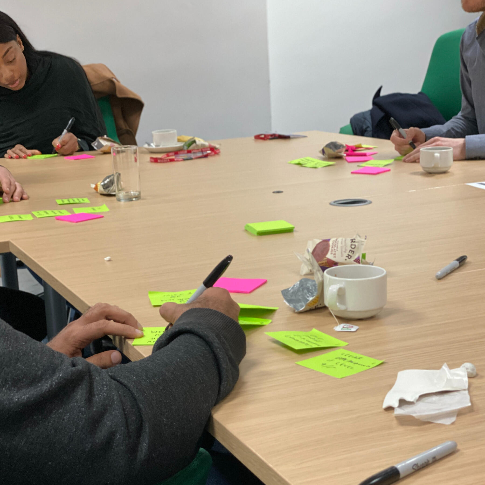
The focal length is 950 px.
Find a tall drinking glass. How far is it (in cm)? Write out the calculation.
Location: (126, 172)
Endpoints: (123, 145), (128, 200)
Span in pixels = √((128 − 123)² + (200 − 145)²) = 55 px
Real span ≈ 12.6 cm
Depth = focal length × real span / span in pixels = 950 × 12.6 / 55 = 217.6 cm
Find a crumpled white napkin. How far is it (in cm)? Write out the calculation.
Location: (429, 394)
Endpoints: (385, 397), (467, 391)
Span in pixels = √((467 − 385)² + (397 − 391)²) = 82 px
Real span ≈ 9.1 cm
Depth = focal length × real span / span in pixels = 950 × 9.1 / 82 = 105.4 cm
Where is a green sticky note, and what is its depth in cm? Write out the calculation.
Location: (340, 363)
Endpoints: (297, 363), (383, 361)
Span in pixels = √((383 − 297)² + (363 − 361)²) = 86 px
Real span ≈ 10.2 cm
Depth = focal length × real span / span in pixels = 950 × 10.2 / 86 = 112.7 cm
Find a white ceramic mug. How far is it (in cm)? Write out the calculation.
Location: (355, 290)
Endpoints: (323, 290), (387, 291)
Span in pixels = √((387 − 323)² + (291 − 290)²) = 64 px
Real span ≈ 8.3 cm
Depth = focal length × real span / span in pixels = 950 × 8.3 / 64 = 123.2 cm
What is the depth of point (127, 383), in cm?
105.3
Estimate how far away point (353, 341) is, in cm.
119.8
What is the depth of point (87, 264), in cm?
156.4
